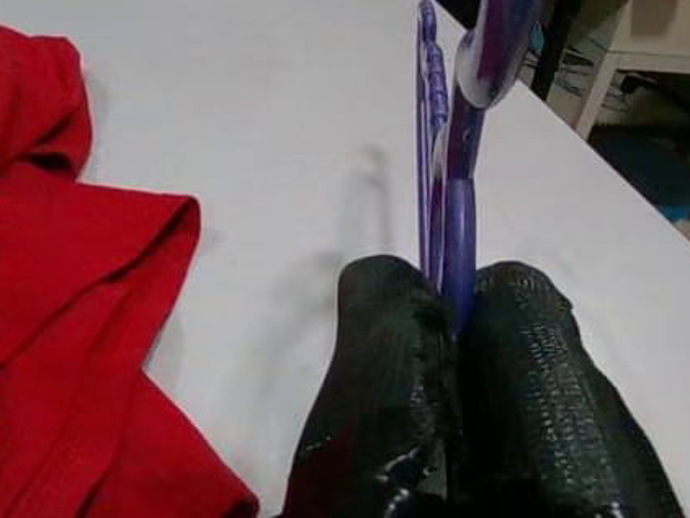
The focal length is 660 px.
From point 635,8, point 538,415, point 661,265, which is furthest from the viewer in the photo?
point 635,8

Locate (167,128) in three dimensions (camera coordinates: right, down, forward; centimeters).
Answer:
(-9.4, -7.0, 35.8)

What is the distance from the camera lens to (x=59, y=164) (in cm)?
30.3

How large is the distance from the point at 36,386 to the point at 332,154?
0.202m

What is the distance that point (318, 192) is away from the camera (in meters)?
0.331

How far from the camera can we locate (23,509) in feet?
0.571

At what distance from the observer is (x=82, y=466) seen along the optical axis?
0.610ft

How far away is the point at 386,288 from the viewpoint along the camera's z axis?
0.271ft

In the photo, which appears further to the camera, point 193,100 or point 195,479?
point 193,100

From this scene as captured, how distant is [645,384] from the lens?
0.255 m

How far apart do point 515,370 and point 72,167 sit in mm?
280

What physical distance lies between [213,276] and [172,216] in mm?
31

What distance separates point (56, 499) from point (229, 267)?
0.117m

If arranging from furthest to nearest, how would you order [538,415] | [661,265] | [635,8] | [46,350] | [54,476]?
[635,8], [661,265], [46,350], [54,476], [538,415]

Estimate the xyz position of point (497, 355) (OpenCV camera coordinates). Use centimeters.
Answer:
(1.7, 1.1, 7.3)

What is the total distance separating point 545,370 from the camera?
0.068 meters

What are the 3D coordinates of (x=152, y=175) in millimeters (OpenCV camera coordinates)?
(-91, -40, 320)

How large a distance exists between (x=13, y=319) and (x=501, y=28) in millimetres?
204

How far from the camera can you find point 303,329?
0.253 m

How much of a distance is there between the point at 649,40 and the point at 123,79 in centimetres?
79.3

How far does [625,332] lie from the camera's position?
278 millimetres

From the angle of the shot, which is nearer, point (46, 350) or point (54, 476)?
point (54, 476)

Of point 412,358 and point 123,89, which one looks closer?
point 412,358
